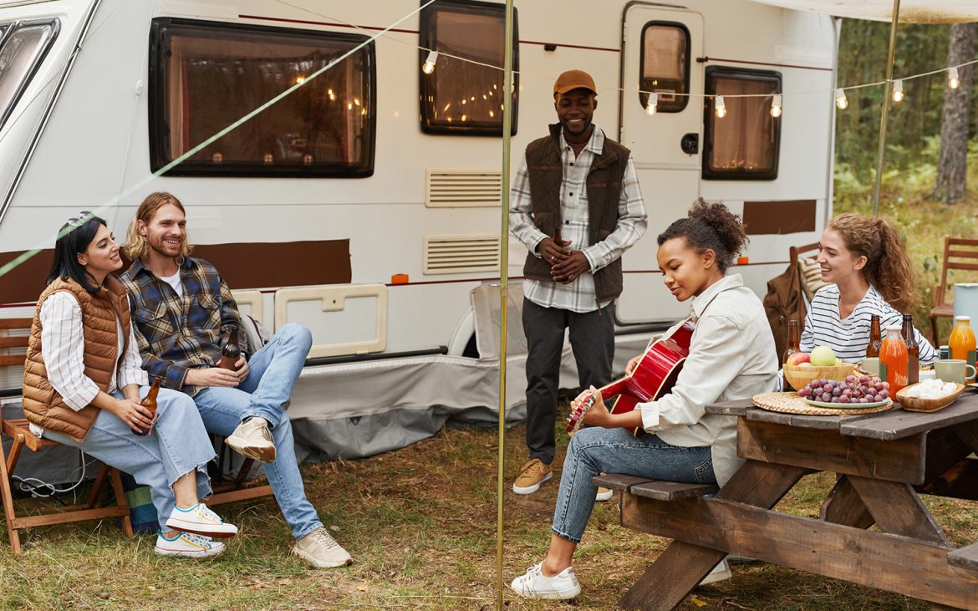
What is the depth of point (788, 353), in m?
3.773
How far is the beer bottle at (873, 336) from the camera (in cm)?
368.8
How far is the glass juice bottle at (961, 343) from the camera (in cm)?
364.3
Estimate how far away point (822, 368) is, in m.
3.318
